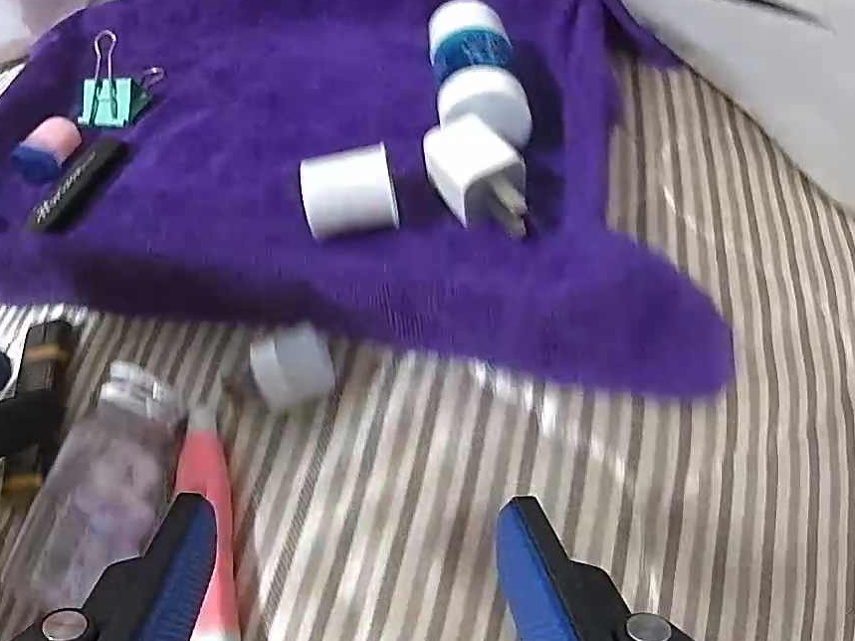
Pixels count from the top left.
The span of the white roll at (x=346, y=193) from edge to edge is 3.2 centimeters.
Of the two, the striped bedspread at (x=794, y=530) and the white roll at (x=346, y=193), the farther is the white roll.
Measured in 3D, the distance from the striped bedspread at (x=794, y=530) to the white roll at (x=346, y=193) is 18.4 centimeters.
